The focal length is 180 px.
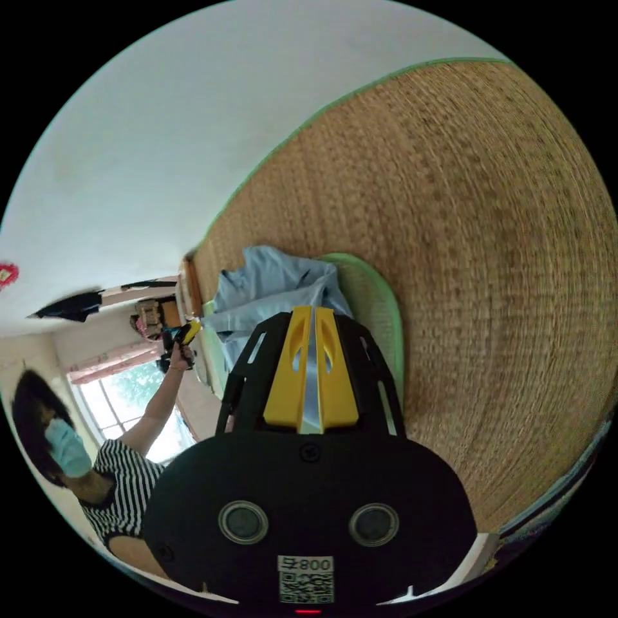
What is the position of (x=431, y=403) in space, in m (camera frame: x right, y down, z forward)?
(0.158, 0.116, 0.191)

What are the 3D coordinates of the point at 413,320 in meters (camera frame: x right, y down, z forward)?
(0.120, 0.006, 0.194)

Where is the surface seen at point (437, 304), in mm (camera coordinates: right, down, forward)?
(138, -11, 171)

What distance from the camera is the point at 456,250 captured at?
14.4 cm

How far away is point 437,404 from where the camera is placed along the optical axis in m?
0.19

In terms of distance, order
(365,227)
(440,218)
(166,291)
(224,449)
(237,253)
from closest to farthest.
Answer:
(224,449)
(440,218)
(365,227)
(237,253)
(166,291)

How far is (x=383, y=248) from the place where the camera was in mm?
200

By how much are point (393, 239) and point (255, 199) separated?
1.044 feet

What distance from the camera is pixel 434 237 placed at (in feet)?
0.51

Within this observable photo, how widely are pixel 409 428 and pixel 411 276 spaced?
21.7 cm

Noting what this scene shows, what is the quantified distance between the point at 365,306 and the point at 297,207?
0.20m

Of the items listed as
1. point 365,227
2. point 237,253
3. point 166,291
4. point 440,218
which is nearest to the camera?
point 440,218

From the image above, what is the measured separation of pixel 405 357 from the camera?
0.21m

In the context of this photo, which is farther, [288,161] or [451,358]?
[288,161]

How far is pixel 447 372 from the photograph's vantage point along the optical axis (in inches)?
6.84

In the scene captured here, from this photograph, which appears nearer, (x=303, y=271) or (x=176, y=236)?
(x=303, y=271)

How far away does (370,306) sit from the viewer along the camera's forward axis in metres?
0.23

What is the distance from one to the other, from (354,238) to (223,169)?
333mm

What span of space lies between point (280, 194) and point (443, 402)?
42.1 cm

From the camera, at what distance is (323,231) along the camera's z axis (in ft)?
0.83

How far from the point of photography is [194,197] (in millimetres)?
357

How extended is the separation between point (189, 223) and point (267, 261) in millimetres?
403
